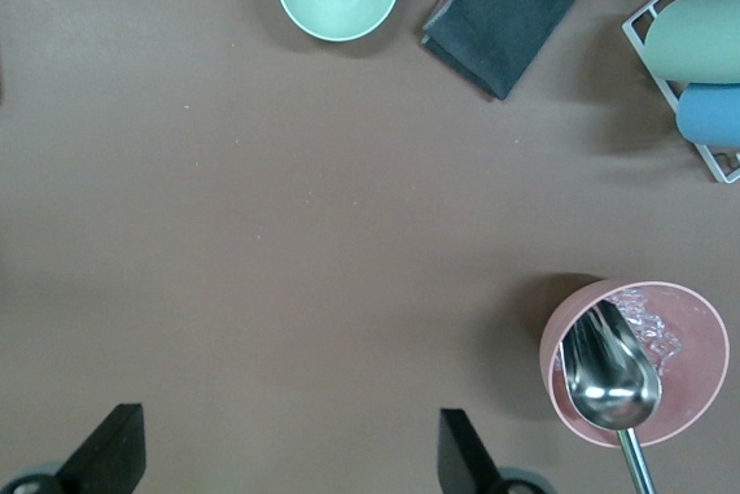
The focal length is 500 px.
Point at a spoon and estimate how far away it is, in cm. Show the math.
Location: (614, 387)
Edge pixels: (596, 426), (660, 384)
Apparent size = √((660 − 596)² + (426 − 384)²) = 77 px
True size ≈ 8.4 cm
Depth = focal length × true size ÷ apparent size = 500 × 8.4 ÷ 77 = 54.5 cm
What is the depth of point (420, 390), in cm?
63.8
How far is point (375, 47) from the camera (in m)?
0.54
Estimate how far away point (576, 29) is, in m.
0.55
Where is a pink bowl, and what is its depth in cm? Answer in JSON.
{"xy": [695, 374], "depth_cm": 58.2}
